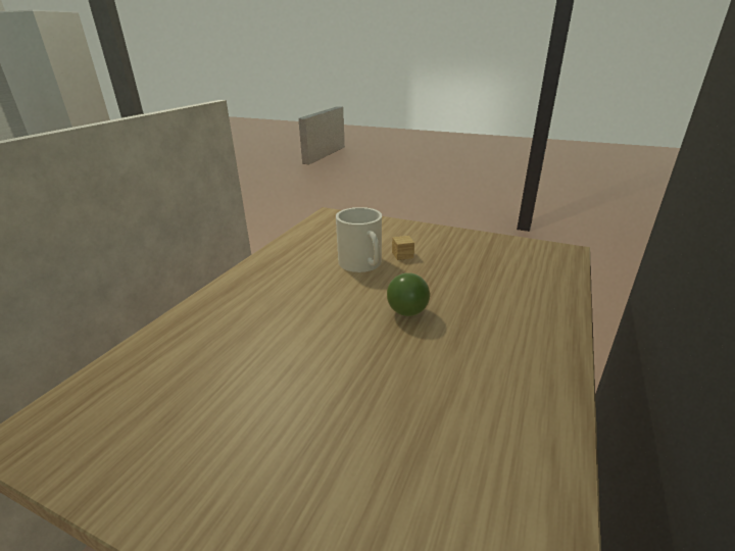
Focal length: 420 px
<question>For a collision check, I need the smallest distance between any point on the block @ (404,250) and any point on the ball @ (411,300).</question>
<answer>5.9 inches</answer>
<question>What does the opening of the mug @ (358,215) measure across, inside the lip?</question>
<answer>3.1 inches</answer>
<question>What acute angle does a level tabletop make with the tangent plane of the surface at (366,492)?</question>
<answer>0°</answer>
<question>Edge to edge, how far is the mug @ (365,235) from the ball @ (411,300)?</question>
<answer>3.4 inches</answer>
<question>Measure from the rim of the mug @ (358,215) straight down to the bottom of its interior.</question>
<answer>3.7 inches</answer>
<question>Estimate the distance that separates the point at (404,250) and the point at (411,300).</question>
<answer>8.8 inches</answer>
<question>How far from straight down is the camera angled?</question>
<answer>60°</answer>
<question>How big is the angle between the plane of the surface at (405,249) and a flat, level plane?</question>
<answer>89°</answer>
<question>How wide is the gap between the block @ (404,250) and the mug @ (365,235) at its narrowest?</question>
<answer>1.2 inches</answer>
